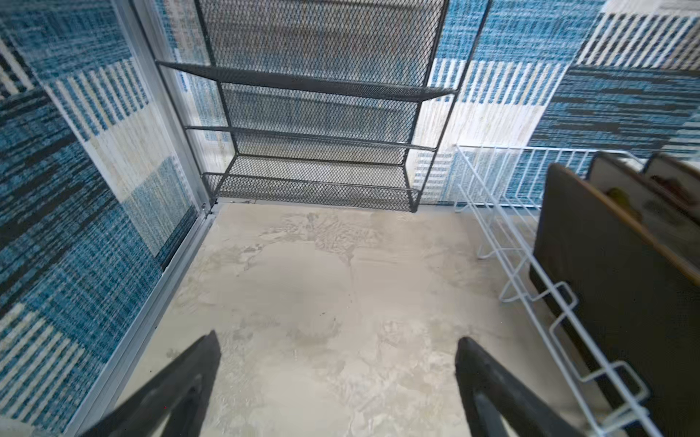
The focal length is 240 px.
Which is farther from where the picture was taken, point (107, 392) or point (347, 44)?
point (347, 44)

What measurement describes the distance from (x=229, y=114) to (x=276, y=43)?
0.449 feet

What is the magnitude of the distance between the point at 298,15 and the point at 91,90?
0.276 m

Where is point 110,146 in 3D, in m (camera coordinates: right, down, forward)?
(-0.295, -0.080, 0.316)

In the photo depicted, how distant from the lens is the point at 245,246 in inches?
16.11

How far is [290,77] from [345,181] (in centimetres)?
19.6

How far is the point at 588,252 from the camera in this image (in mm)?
230

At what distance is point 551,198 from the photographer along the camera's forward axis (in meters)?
0.268

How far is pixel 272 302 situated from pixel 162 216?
0.244 metres

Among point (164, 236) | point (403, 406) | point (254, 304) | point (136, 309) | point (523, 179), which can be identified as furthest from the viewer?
point (523, 179)

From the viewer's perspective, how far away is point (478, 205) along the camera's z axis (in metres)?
0.510

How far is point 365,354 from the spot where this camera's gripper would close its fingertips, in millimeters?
230

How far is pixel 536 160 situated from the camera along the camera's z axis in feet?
1.544

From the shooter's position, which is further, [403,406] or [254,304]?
[254,304]

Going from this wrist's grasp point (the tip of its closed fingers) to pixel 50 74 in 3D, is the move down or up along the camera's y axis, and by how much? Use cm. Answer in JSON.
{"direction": "up", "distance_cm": 18.2}

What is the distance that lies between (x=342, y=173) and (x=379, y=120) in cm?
11.0

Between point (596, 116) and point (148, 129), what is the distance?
737 millimetres

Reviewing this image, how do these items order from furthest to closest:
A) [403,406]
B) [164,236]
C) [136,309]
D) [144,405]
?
[164,236] → [136,309] → [403,406] → [144,405]

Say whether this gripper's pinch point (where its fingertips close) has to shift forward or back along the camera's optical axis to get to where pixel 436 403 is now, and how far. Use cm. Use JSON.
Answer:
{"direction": "forward", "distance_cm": 16.6}

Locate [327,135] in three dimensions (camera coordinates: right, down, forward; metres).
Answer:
(-0.019, -0.129, 0.436)

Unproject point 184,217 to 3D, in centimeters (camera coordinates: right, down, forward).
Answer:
(-29.4, 0.9, 46.8)

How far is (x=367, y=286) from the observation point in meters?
0.363

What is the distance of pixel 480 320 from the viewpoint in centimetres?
33.4

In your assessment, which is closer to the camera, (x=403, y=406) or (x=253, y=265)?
(x=403, y=406)

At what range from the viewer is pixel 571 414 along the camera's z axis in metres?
0.261

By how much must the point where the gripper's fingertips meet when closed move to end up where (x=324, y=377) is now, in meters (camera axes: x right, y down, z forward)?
(-0.016, 0.125, 0.182)

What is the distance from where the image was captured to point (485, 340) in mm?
314
